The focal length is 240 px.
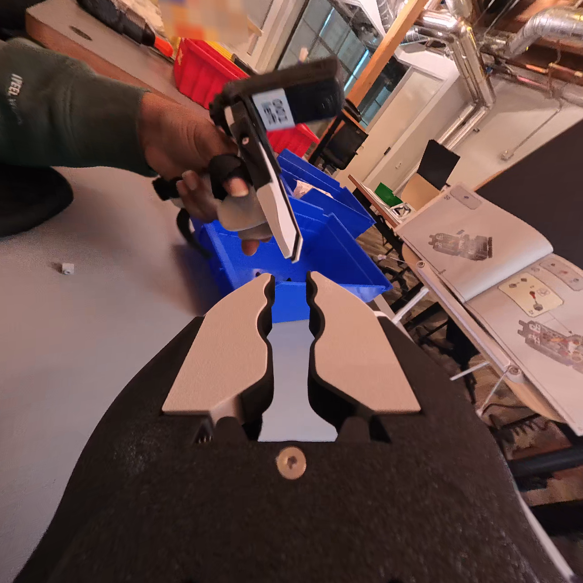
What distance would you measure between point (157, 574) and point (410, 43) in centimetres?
633.1

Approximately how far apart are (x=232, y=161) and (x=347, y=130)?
4.47 m

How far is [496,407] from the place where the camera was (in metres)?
2.44

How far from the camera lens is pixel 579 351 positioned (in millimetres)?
283

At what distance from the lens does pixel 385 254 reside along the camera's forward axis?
3814 millimetres

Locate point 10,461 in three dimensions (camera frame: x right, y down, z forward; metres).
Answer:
(-0.166, 0.101, 0.145)

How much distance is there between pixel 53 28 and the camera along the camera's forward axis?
1.368 feet

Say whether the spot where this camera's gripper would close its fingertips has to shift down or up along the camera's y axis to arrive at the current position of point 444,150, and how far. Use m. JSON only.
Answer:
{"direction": "up", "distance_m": 0.950}

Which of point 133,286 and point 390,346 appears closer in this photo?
point 390,346

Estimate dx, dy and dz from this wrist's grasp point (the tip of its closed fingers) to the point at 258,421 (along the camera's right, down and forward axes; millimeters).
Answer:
(-33, 138, 99)

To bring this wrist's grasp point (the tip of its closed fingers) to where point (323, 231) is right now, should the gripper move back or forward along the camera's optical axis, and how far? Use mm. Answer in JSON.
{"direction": "forward", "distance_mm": 397}

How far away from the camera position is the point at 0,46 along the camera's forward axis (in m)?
0.19

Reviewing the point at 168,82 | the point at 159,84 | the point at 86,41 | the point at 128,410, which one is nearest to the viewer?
the point at 128,410

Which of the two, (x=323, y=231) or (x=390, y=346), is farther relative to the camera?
(x=323, y=231)

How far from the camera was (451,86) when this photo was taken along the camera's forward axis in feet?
13.05

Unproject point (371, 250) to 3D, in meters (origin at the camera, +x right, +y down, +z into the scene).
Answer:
(1.184, -0.602, 3.634)

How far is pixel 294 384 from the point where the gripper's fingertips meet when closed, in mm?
199

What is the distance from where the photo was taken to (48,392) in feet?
0.57

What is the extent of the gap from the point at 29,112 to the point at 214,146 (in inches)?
5.90

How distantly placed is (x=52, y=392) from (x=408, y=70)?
654.6 centimetres

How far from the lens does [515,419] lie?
2.50 metres

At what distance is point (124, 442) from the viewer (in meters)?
0.06

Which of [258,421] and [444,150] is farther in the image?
[444,150]

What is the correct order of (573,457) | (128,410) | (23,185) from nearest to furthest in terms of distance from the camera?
(128,410) → (23,185) → (573,457)

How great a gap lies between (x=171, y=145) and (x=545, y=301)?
0.47 metres

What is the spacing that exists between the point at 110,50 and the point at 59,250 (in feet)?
1.82

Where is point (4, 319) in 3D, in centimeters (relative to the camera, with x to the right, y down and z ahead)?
(-21.7, 2.1, 18.5)
